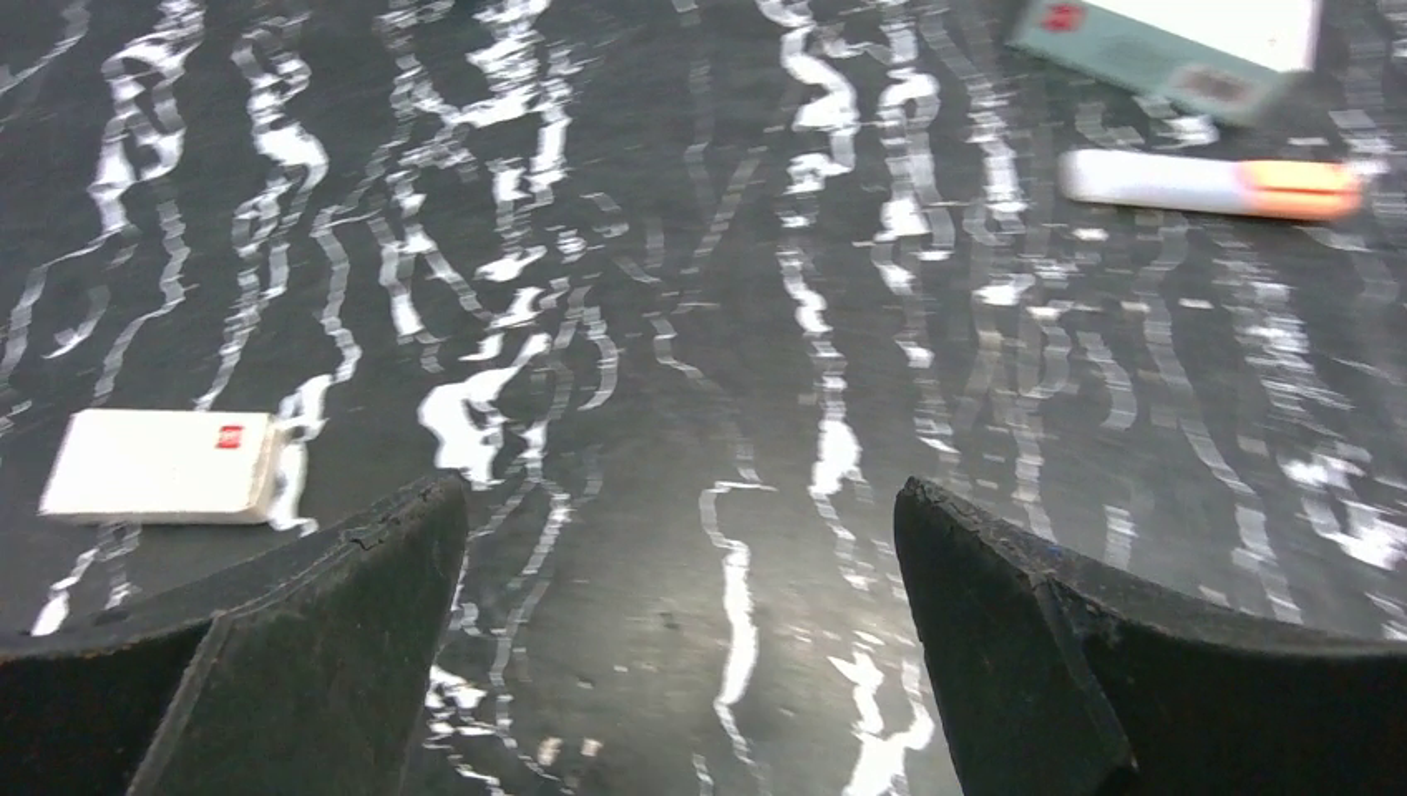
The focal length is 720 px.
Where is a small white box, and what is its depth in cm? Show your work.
Location: (163, 468)
Opposite edges: (162, 412), (162, 523)
Apparent size = 523 - 412 = 111 px
Actual size ≈ 3.3 cm
Depth = focal length · actual size / apparent size = 720 · 3.3 / 111 = 21.4 cm
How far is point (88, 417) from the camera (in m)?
0.211
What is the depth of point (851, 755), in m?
0.206
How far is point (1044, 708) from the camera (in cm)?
8.6
